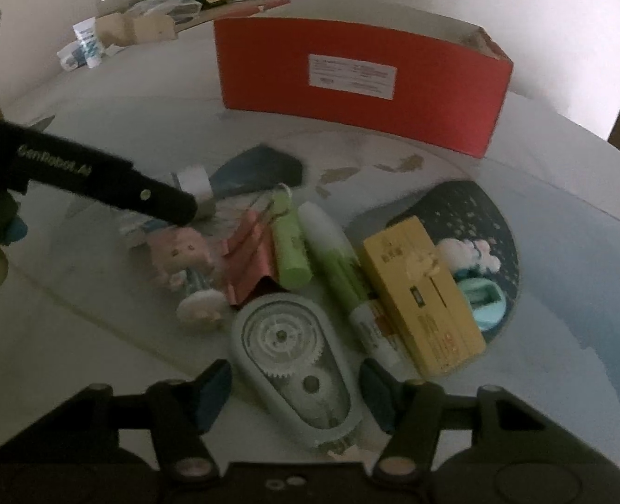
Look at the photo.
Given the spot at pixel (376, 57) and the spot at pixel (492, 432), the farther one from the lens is the spot at pixel (376, 57).
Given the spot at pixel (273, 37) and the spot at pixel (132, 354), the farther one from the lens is the spot at pixel (273, 37).
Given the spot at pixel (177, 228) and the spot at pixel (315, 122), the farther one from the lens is the spot at pixel (315, 122).
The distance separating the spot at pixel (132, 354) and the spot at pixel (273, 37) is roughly 27.7cm.
